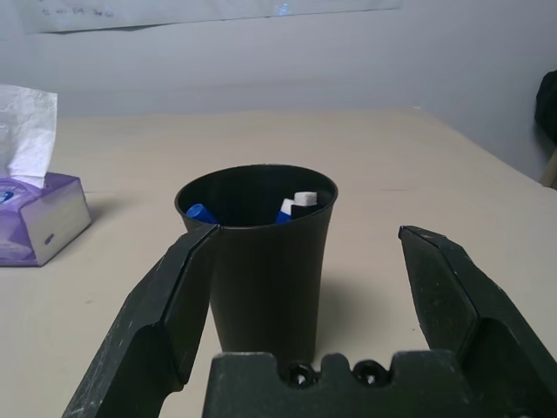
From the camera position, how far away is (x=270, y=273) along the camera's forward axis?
0.162 meters

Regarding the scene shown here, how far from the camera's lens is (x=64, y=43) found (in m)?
1.289

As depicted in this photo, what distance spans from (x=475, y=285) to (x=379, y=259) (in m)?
0.239

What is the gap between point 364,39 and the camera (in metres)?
1.233

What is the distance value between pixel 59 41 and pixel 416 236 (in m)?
1.592

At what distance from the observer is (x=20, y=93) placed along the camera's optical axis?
0.339 meters

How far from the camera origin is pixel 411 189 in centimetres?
46.8

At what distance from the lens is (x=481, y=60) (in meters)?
1.257

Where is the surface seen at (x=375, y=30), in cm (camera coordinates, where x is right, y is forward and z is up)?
(35.8, 121.9, 63.9)

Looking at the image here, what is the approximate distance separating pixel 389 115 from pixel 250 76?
1.943ft

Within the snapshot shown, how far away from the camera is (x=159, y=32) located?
125.4 cm

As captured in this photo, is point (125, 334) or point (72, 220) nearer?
point (125, 334)

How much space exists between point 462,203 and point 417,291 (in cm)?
36.5

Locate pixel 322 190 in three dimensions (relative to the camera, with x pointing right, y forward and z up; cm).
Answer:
(2.6, 19.1, 1.1)

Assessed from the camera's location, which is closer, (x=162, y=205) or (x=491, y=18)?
(x=162, y=205)

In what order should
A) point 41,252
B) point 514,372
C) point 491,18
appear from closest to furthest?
point 514,372
point 41,252
point 491,18

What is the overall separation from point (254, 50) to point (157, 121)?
50.7 centimetres

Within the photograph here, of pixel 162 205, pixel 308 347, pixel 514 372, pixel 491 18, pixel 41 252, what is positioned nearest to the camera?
pixel 514 372

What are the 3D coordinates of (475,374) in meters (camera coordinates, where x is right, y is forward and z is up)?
(0.048, 0.082, -0.039)

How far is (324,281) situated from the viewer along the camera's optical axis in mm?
292

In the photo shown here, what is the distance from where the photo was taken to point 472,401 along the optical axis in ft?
0.178

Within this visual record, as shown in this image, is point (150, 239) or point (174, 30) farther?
point (174, 30)

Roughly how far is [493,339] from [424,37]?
1403 millimetres
